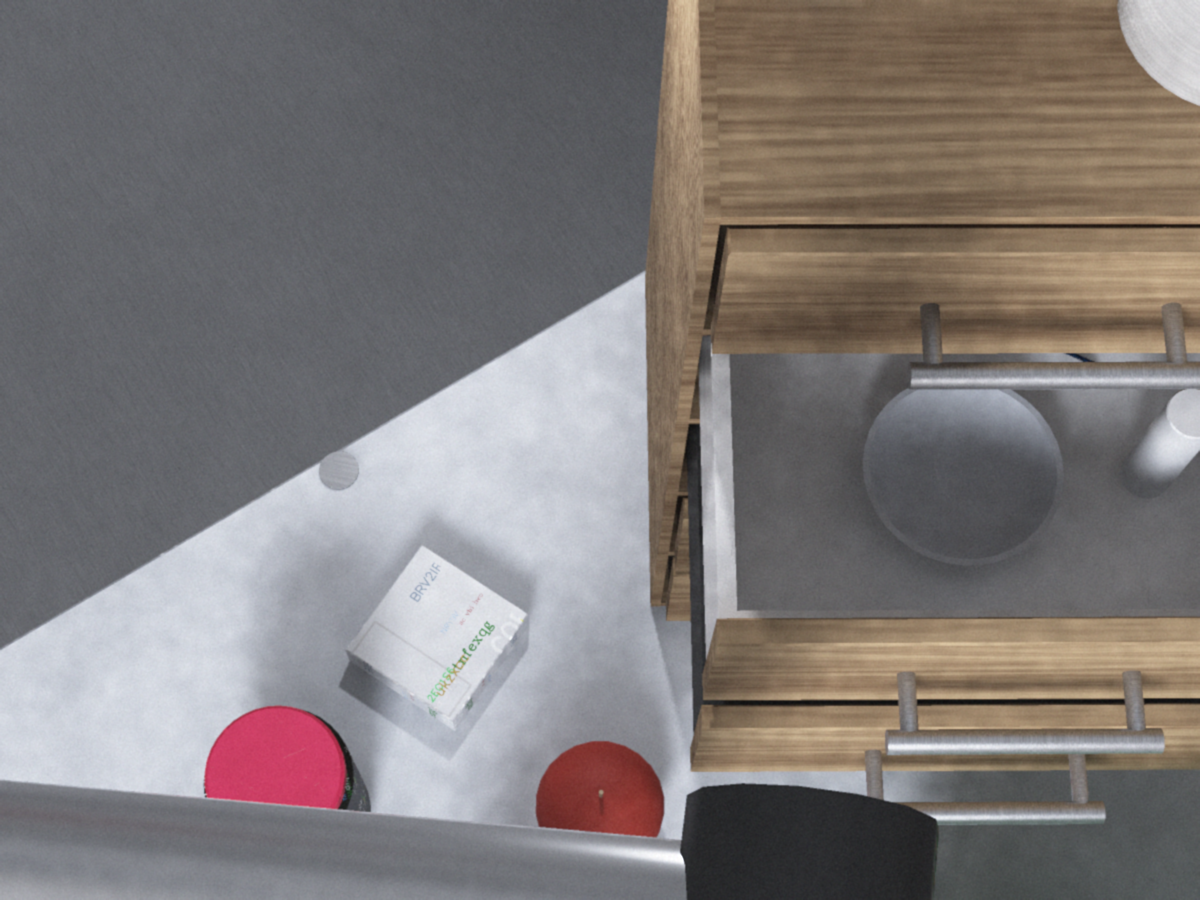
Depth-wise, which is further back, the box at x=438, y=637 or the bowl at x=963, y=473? box
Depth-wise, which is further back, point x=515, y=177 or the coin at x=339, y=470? point x=515, y=177
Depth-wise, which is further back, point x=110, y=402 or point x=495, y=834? point x=110, y=402
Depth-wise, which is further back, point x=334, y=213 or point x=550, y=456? point x=334, y=213
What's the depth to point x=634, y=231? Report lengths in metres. 2.17
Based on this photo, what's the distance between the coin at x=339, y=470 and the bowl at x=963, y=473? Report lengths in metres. 0.49
